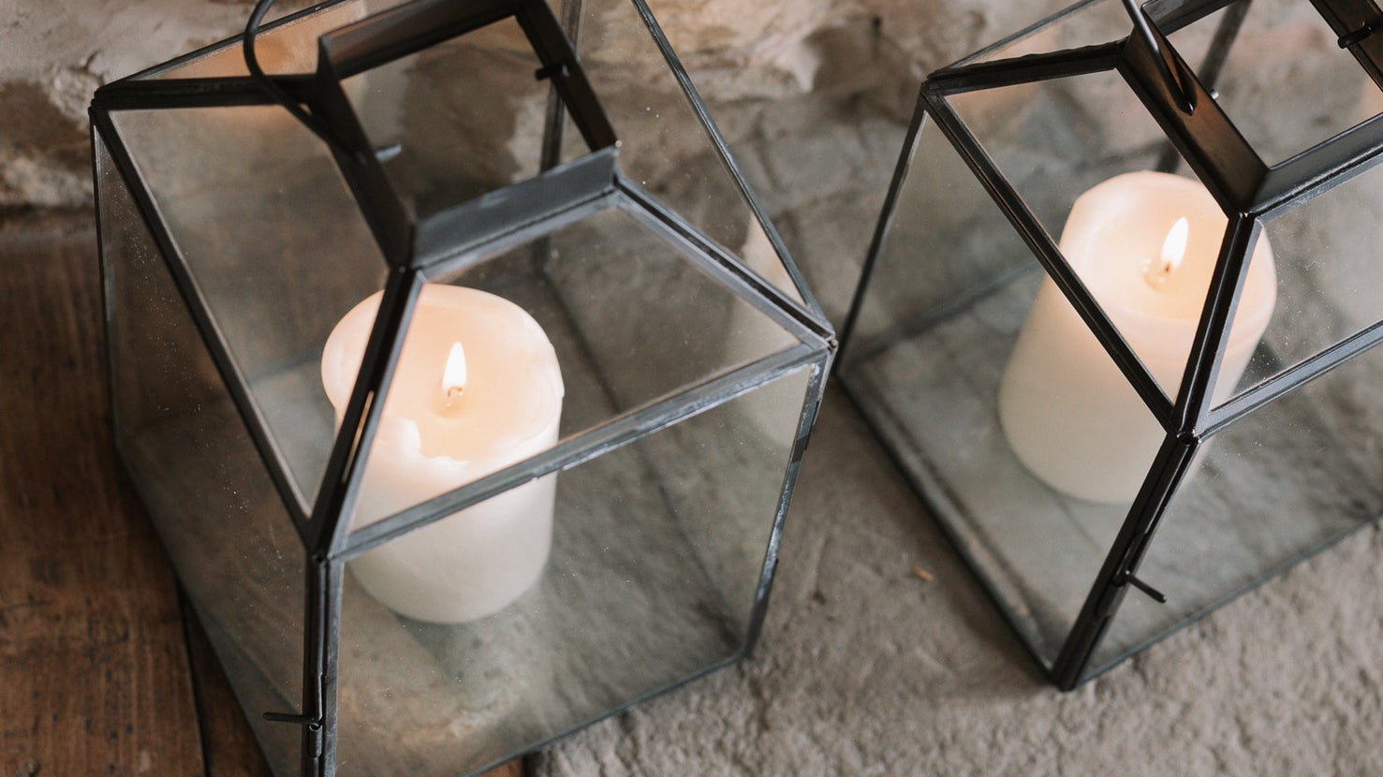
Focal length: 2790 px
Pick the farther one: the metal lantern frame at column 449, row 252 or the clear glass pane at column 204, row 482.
The clear glass pane
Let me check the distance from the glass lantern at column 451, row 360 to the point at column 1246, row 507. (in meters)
Approximately 0.279 meters
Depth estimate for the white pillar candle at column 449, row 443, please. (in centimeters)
Approximately 82.3 centimeters
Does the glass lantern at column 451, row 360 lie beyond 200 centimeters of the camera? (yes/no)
No
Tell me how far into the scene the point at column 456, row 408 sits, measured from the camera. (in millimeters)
Approximately 827 millimeters
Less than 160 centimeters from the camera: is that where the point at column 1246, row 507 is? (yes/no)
Yes
